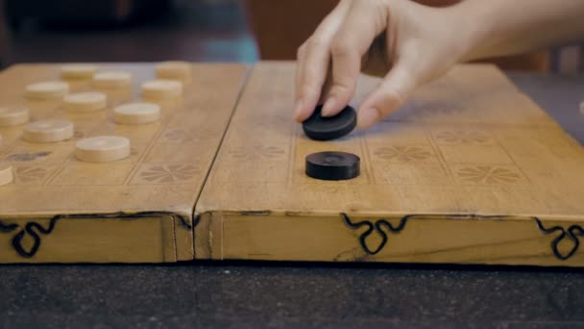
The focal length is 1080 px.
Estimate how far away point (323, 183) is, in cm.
56.2
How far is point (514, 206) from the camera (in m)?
0.532
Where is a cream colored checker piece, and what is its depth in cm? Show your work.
Pixel: (103, 149)
Edges: (75, 151), (129, 146)
Span in the image = √((129 − 75)² + (151 − 146)²) = 54 px
True span ≈ 3.0 cm
Depth = focal length × true span ÷ span in the image = 1080 × 3.0 ÷ 54 = 60.0 cm
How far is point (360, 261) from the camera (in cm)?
51.9
